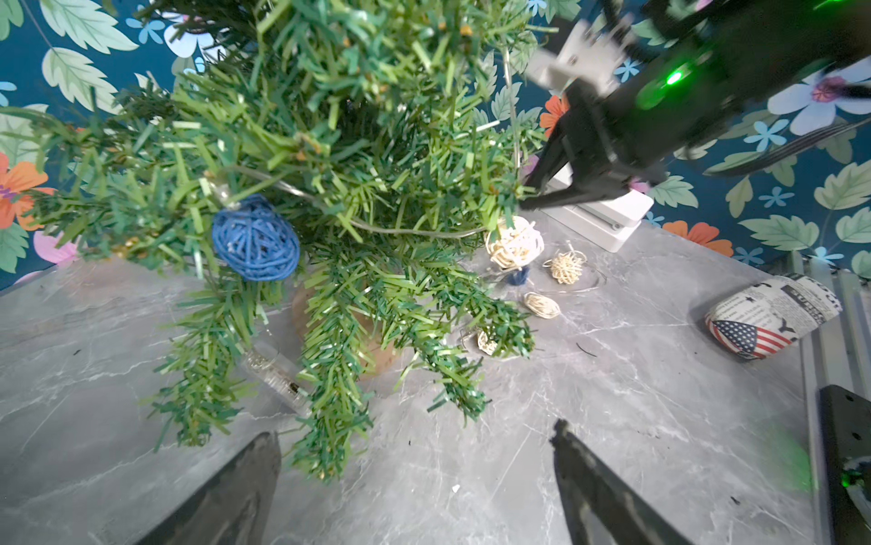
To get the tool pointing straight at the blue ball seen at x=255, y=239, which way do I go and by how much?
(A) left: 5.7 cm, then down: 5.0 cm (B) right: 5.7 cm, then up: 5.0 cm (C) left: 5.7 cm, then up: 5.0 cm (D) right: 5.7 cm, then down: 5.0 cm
C
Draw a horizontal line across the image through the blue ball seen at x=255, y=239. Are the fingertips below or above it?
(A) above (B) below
B
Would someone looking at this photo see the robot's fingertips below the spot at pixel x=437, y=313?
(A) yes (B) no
A
